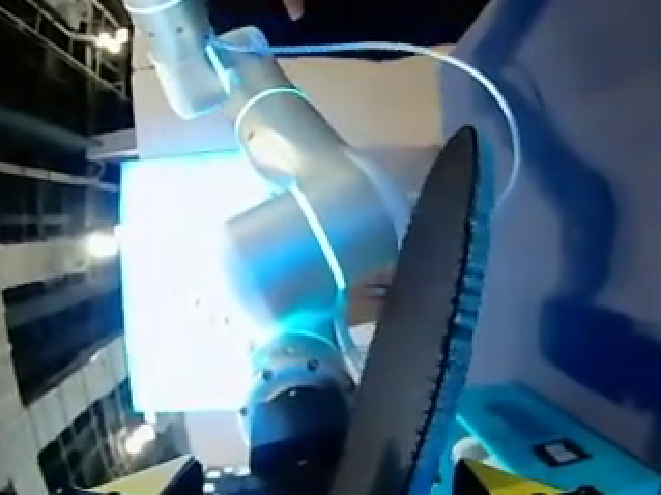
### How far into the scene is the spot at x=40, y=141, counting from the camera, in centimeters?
~432.9 cm

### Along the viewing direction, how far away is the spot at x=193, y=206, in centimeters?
~164.5 cm

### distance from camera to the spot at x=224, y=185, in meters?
~1.657 m

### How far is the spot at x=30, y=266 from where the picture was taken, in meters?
~4.236 m

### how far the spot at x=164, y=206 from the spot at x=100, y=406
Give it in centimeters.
~529.9 cm

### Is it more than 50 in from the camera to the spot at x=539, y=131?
no

